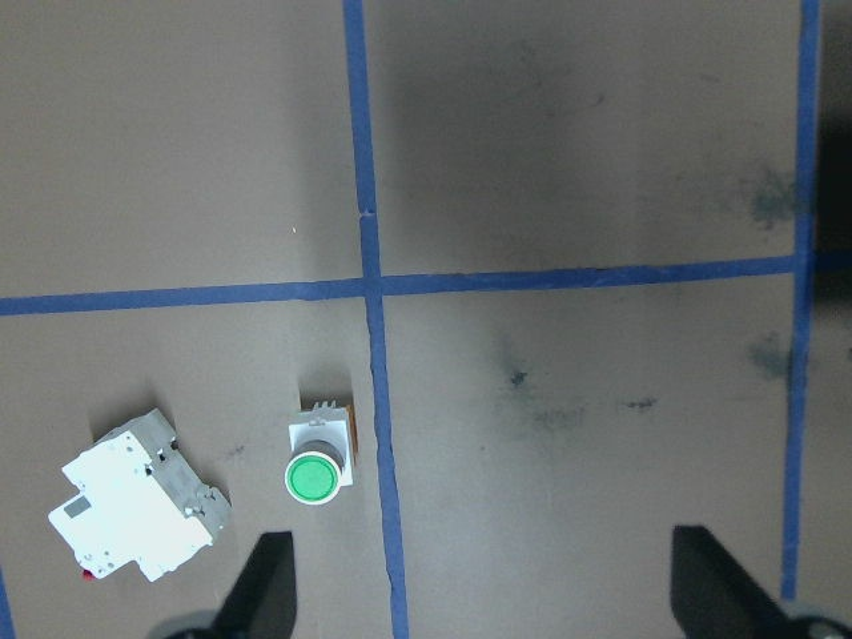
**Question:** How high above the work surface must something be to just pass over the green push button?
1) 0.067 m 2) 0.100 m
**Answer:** 1

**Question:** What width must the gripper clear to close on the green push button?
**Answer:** 0.024 m.

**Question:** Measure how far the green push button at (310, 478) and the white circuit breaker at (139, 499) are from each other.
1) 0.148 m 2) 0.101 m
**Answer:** 2

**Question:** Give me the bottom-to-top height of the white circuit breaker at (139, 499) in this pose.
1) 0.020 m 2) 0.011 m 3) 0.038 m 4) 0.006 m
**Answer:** 3

